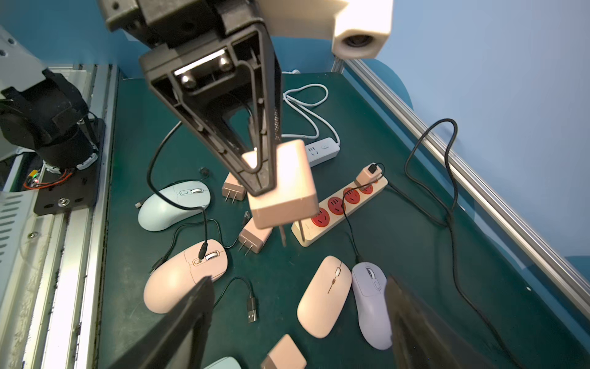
Question: From this vantage point, how far off is the small adapter located at (x=369, y=173)?
Options: 38.2 inches | 83.5 inches | 17.5 inches
Answer: 17.5 inches

Question: does the desk located at (x=399, y=243) exceed 7.9 inches in distance from the camera
Options: No | Yes
Answer: Yes

Question: What's the length of the vector from the desk located at (x=399, y=243) to the power strip located at (x=338, y=204)?
Options: 2.6 inches | 6.0 inches | 3.9 inches
Answer: 6.0 inches

Question: Which one is more distant from the lens: the flat pink mouse located at (x=322, y=297) or the pink charger located at (x=287, y=192)?
Options: the pink charger | the flat pink mouse
Answer: the flat pink mouse

Question: How far back from the purple mouse located at (x=371, y=303) is the power strip located at (x=338, y=204) along the optical axis?
Options: 5.6 inches | 3.9 inches
Answer: 3.9 inches

